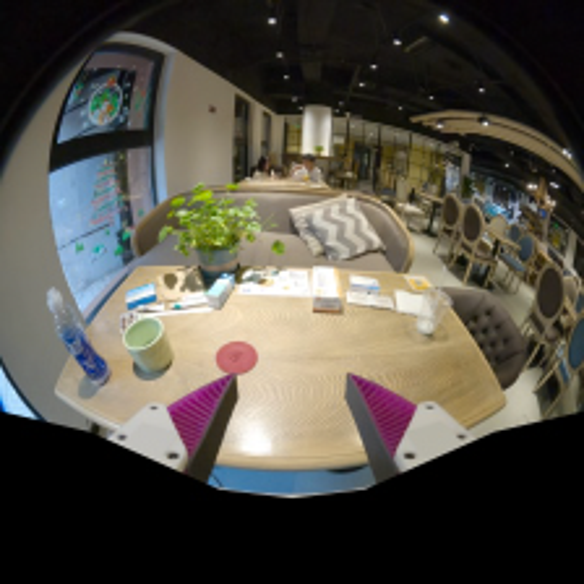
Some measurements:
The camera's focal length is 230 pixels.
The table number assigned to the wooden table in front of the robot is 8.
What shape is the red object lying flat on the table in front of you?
It is round and flat, like a disc.
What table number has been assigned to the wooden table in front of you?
The wooden table in front of me is table number 8.
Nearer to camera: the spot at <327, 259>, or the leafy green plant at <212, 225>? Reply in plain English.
When the spot at <327, 259> and the leafy green plant at <212, 225> are compared by distance to the camera, the closer is the leafy green plant at <212, 225>.
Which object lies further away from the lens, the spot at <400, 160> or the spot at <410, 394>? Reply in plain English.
Between the spot at <400, 160> and the spot at <410, 394>, the greater distance from the camera belongs to the spot at <400, 160>.
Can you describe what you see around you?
I'm facing a pale wooden table in what looks like a café, with a potted plant, a cup, a bottle, a red disc and various papers and small boxes on it. Behind the table is a curved sofa with a zigzag-patterned cushion, and there is a window on the left. More chairs and tables fill the room to the right, under a dark ceiling with small lights.
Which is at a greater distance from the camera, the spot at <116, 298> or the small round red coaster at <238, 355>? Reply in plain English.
Checking the spot at <116, 298> against the small round red coaster at <238, 355>, the farther from the camera turns out to be the spot at <116, 298>.
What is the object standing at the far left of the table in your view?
It's a clear plastic bottle with a blue label.
